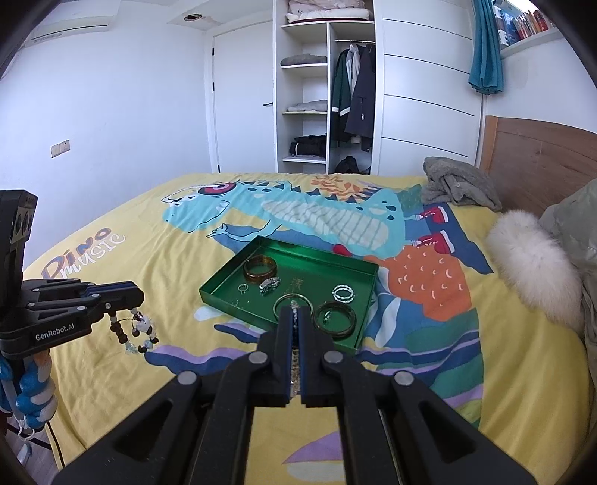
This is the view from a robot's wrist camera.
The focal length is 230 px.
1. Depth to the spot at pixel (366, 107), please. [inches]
49 in
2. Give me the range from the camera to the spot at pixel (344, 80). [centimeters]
126 cm
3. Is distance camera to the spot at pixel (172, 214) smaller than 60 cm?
no
